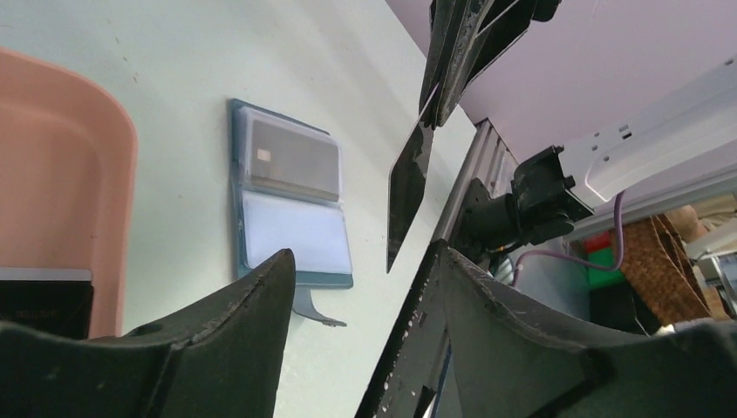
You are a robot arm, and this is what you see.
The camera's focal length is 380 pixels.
What's the distance to pixel <536, 77> from the camera position?
(1) 426mm (2) 663mm (3) 1031mm (4) 1604mm
2
Give me the direct distance from pixel <175, 125> to the greyish card at <294, 160>.
(1) 90mm (2) 281mm (3) 159mm
1
I want to know how far pixel <591, 224> is from pixel <253, 239>.
(1) 1072mm (2) 709mm
2
How far does pixel <583, 161> sit from pixel <187, 91>?
(1) 379mm (2) 199mm (3) 104mm
1
